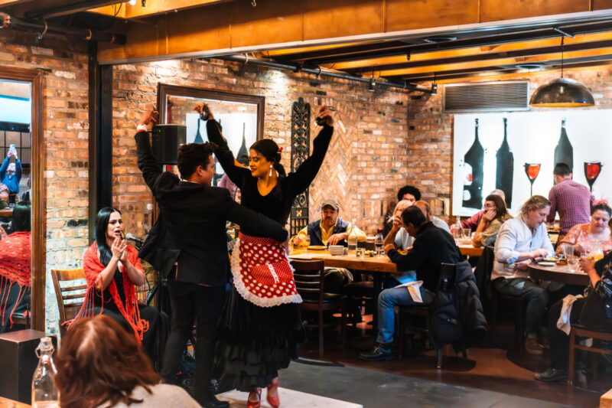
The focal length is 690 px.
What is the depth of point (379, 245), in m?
6.53
